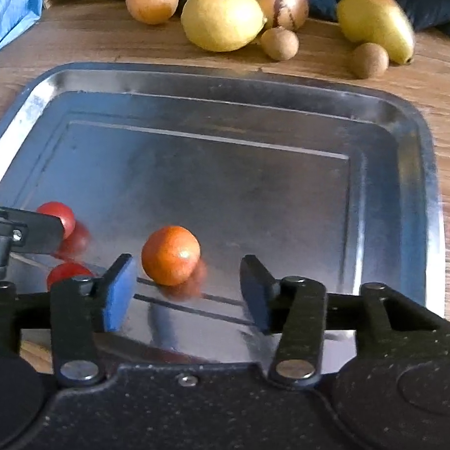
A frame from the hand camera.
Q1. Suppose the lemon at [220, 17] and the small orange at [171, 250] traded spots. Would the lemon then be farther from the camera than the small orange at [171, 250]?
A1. No

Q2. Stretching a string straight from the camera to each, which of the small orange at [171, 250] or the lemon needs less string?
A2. The small orange

